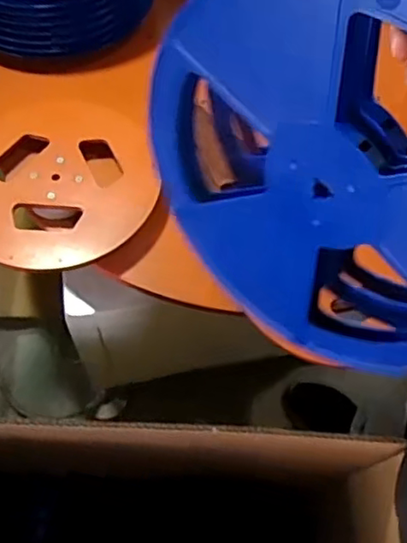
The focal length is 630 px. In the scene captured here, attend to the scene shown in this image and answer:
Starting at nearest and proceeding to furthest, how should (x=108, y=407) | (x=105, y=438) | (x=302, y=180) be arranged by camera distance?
(x=302, y=180) → (x=105, y=438) → (x=108, y=407)

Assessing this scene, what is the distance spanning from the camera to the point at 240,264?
55.8cm

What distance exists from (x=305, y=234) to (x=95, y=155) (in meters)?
0.480

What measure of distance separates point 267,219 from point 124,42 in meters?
0.664

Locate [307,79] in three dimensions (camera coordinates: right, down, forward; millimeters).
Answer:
(70, -130, 415)

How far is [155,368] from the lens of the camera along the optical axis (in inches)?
45.16

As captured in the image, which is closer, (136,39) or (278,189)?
(278,189)

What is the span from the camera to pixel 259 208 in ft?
1.665

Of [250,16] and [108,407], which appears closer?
[250,16]

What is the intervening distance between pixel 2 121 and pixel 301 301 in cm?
56.9

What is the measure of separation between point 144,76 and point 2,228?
367 millimetres

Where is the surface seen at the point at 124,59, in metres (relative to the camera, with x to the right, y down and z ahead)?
(-0.137, -0.366, 1.068)

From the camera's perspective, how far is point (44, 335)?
51.13 inches

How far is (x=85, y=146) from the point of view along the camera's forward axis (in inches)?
34.80

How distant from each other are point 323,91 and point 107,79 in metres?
0.648

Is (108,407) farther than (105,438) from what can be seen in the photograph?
Yes

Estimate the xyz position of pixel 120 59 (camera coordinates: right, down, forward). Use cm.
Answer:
(-14.4, -36.6, 106.9)

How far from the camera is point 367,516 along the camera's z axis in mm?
746

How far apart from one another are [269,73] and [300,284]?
18.1 centimetres

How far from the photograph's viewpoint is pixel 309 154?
445mm

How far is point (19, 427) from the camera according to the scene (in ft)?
2.062

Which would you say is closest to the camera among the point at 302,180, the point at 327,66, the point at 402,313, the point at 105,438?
the point at 327,66

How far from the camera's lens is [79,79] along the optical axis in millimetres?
982
